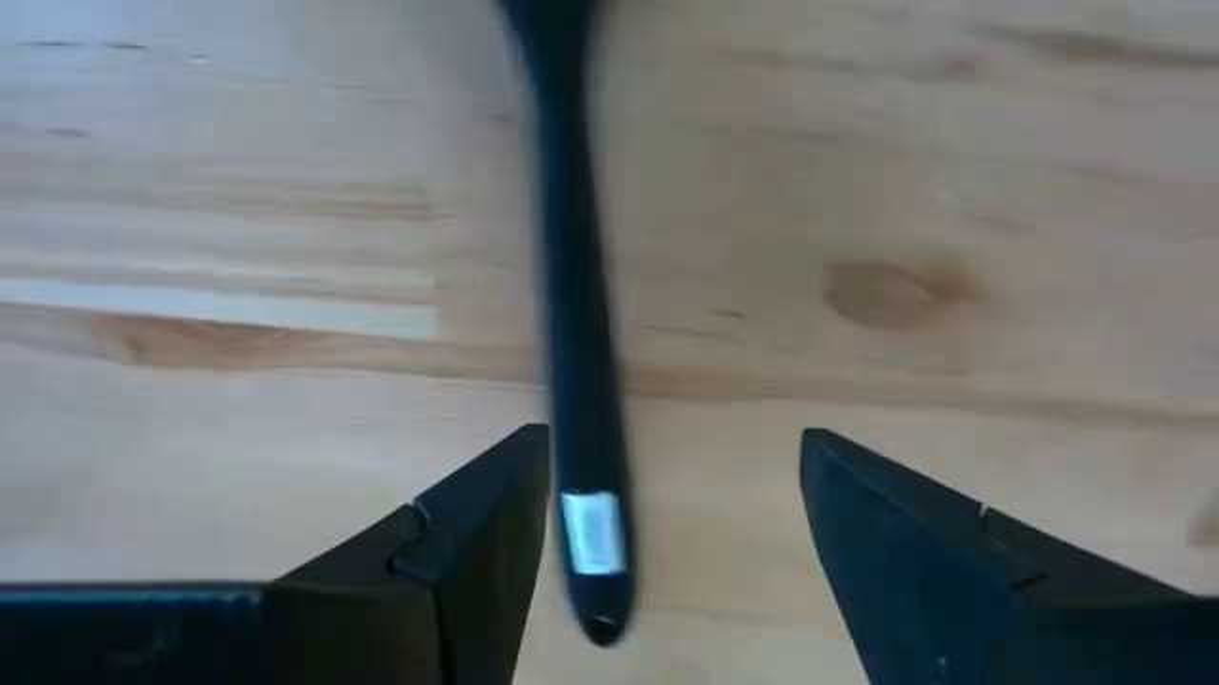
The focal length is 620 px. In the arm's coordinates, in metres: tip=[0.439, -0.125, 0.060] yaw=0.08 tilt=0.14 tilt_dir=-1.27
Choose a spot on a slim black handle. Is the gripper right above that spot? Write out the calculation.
Slim black handle: at (574, 362)
Where the gripper would land: (649, 334)
Offset right in the picture ≈ -0.019 m
Offset up in the picture ≈ -0.006 m
Picture right, in the arm's axes = (cos(yaw), sin(yaw)) = (cos(0.08), sin(0.08)) = (0.997, 0.080)
Picture up, in the arm's axes = (-sin(yaw), cos(yaw)) = (-0.080, 0.997)
Move = offset right × picture right + offset up × picture up = -0.019 × (0.997, 0.080) + (-0.006) × (-0.080, 0.997) = (-0.018, -0.008) m
Goal = tip + move = (0.439, -0.125) + (-0.018, -0.008) = (0.421, -0.133) m
Distance to move = √((-0.018)² + (-0.008)²) = 0.01970 m
Lined up (within 0.02 m)? 0.01970 < 0.02, so yes
